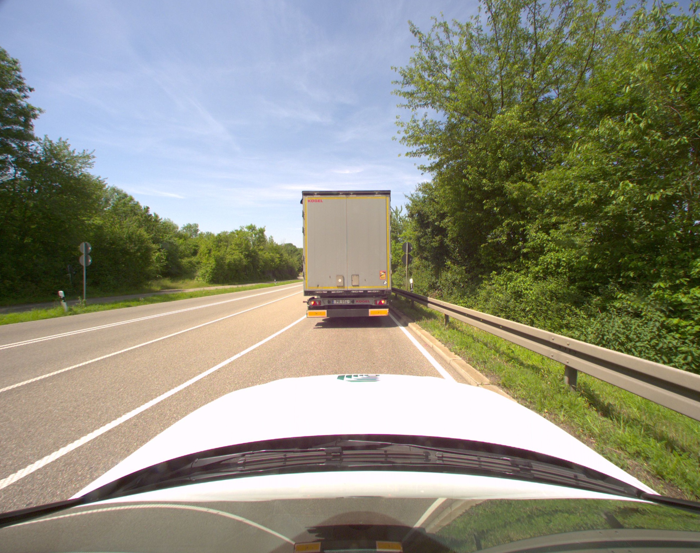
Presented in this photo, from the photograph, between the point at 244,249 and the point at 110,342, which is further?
the point at 244,249

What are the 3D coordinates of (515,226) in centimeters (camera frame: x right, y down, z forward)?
(504, -151, 824)

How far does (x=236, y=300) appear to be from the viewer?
55.9 ft

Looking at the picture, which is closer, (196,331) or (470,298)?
(196,331)

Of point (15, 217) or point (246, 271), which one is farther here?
point (246, 271)

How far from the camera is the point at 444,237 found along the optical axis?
1403cm

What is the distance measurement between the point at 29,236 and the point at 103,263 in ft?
17.1

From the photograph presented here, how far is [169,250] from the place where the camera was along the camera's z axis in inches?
1645

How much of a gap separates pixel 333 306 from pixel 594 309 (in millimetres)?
6439

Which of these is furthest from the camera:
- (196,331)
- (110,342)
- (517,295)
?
(517,295)

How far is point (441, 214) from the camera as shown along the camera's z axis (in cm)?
1355

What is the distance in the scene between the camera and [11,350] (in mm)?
5669

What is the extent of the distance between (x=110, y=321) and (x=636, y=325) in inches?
569

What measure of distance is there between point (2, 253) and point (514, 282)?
2664 cm

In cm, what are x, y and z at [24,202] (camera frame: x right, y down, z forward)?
(-2098, -453, 1665)

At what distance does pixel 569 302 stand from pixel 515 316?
1.75 meters

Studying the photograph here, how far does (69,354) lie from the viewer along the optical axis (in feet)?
17.3

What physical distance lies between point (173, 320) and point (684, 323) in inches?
504

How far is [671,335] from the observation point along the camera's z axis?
398cm

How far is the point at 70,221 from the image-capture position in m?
18.1

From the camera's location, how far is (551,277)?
21.9 ft

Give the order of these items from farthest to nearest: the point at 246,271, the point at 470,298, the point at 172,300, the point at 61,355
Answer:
the point at 246,271 → the point at 172,300 → the point at 470,298 → the point at 61,355

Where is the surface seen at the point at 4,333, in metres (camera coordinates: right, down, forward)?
(-10.28, 1.68, 7.69)
